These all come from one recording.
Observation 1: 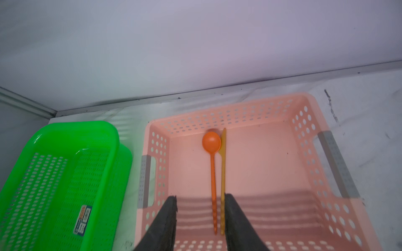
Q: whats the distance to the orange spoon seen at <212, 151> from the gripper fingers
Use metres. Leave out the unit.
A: 0.208
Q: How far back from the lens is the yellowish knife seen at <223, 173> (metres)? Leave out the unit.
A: 0.282
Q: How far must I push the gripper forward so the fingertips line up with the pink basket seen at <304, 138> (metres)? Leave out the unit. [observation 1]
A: 0.140
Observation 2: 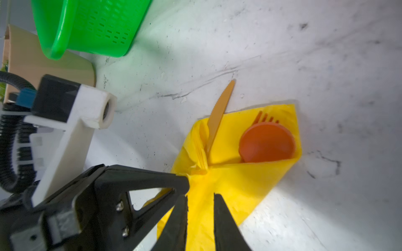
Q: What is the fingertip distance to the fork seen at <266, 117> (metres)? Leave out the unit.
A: 0.088
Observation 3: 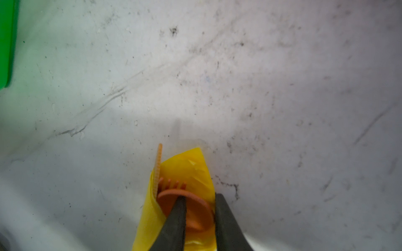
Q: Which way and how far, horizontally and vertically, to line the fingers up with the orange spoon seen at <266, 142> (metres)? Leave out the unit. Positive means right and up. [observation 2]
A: (0.058, 0.021)
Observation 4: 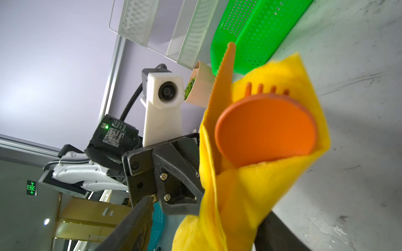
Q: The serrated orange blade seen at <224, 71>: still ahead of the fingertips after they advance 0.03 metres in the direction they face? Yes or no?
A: no
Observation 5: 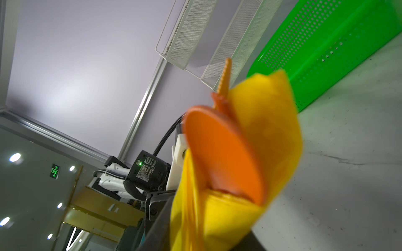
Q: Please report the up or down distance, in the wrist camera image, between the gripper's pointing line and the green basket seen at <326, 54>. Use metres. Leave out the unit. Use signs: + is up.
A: 0.076
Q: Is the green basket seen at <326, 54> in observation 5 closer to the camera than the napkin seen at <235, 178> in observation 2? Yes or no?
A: no
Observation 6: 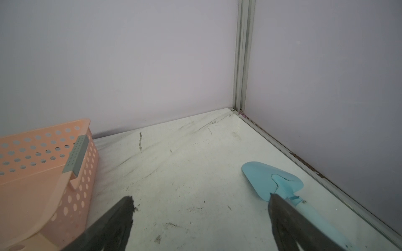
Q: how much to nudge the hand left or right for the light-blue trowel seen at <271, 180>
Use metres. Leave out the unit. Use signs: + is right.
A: 0.111
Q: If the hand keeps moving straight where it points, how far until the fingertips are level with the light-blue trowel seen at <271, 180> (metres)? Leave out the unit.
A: 0.086
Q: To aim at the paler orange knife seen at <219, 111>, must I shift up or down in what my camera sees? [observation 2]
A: up
